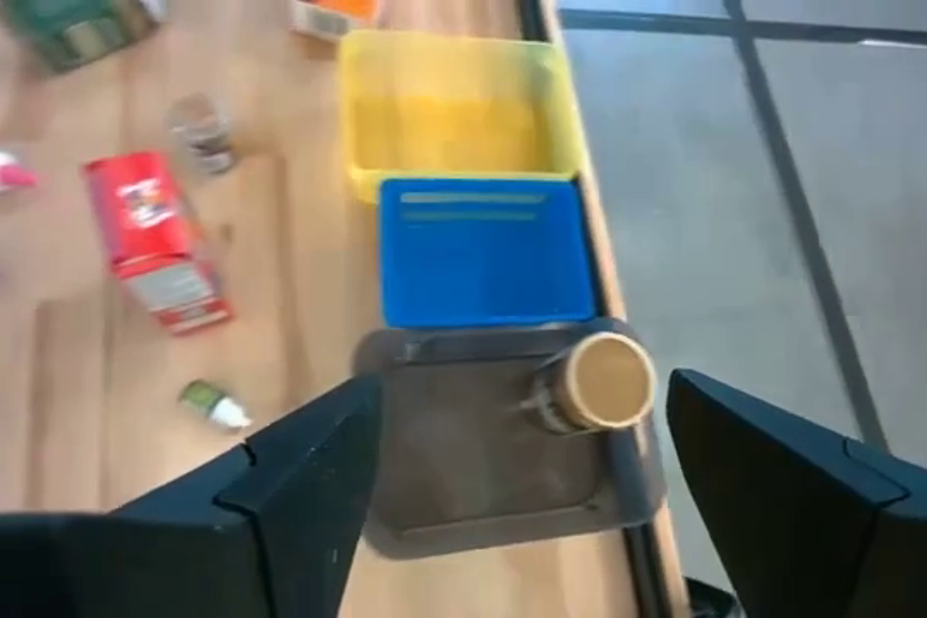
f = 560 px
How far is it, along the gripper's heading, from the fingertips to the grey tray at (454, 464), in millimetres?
254 millimetres more.
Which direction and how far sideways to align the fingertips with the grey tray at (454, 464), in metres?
Should be 0.034 metres to the left.
